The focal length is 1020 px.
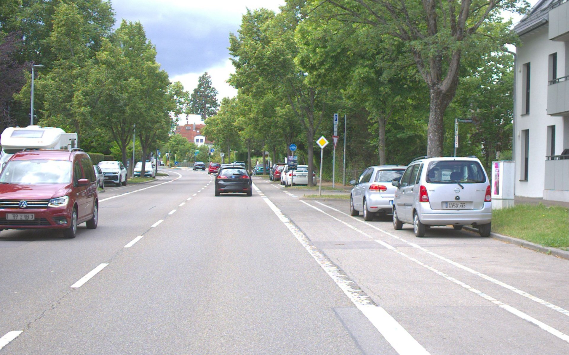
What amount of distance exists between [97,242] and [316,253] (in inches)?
184

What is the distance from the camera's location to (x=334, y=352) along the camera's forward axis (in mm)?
8331

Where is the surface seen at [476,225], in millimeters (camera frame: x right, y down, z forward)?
(3972, 1050, 20847)

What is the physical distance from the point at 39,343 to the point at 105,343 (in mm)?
556

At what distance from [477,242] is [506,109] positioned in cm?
3776

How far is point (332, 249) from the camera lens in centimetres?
1819

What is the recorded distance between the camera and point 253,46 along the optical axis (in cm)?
5762

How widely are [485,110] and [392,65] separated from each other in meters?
25.0

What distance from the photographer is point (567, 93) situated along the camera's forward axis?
3715 centimetres

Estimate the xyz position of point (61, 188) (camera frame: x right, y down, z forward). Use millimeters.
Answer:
(-4476, 289, 20559)

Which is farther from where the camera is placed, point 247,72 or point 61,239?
point 247,72

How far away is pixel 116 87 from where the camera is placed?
51.4m

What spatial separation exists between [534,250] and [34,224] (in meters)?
9.63

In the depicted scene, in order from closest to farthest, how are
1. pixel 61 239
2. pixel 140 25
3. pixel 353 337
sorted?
pixel 353 337 → pixel 61 239 → pixel 140 25

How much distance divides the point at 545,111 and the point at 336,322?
110 feet

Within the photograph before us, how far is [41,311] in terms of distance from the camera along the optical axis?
10.4 meters

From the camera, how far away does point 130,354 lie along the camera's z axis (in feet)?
27.1

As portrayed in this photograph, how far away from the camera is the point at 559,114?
37867 mm

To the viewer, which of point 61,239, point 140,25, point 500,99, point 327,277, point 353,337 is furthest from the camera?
point 140,25

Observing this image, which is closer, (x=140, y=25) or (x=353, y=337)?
(x=353, y=337)

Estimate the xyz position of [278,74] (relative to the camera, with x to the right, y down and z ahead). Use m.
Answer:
(-0.24, -5.38, 55.06)

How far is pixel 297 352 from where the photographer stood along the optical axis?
8.33 meters

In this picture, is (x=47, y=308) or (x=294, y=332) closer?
(x=294, y=332)
